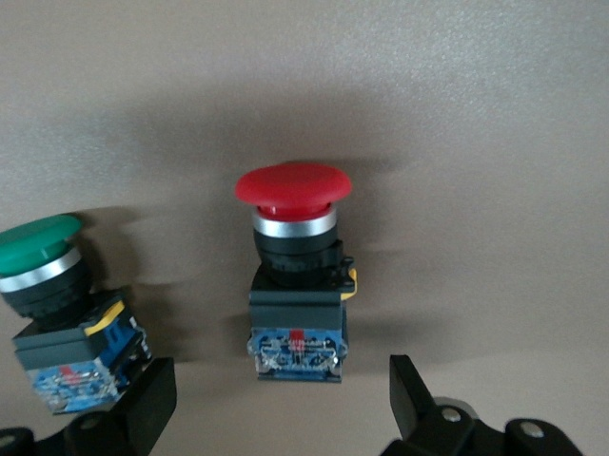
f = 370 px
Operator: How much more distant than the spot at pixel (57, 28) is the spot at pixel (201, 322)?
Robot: 3.8 cm
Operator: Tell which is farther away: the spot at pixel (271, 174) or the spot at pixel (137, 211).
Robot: the spot at pixel (137, 211)
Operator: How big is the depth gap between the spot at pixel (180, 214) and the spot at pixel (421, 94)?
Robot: 2.2 cm
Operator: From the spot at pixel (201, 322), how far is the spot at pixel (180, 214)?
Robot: 5.2 cm
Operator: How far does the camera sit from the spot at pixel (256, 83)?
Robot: 13.3 cm
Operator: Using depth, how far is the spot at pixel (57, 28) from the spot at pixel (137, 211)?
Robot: 7.1 cm
